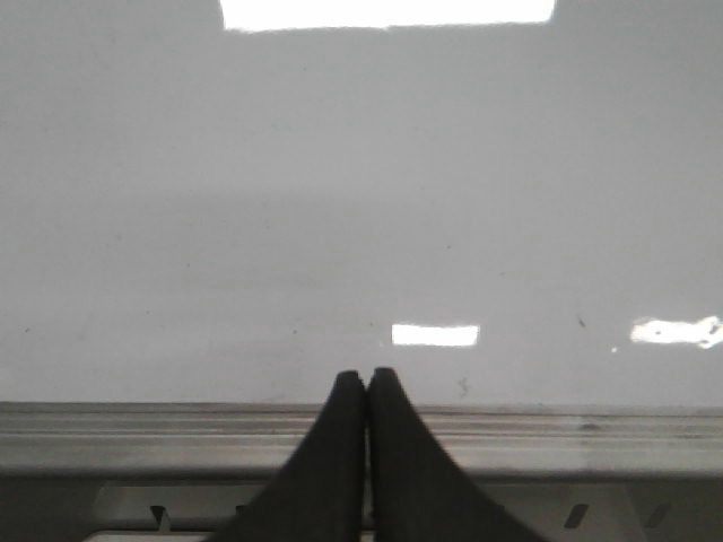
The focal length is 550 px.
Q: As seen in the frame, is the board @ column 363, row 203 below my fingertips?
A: Nope
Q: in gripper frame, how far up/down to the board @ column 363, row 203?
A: 1.1in up
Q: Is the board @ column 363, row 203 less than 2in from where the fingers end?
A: Nope
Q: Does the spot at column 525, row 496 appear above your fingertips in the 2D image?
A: Nope
